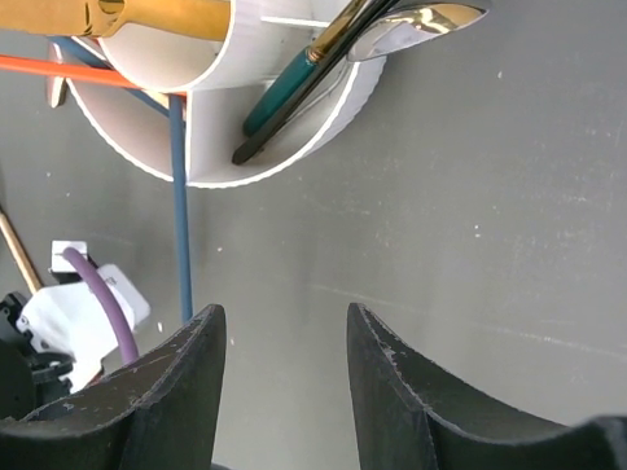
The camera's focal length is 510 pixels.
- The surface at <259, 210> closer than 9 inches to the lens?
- No.
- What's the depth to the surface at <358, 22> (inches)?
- 7.2 inches or so.
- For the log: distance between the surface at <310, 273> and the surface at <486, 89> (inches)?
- Around 6.0 inches, point to point.
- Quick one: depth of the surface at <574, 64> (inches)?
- I'd estimate 10.1 inches.
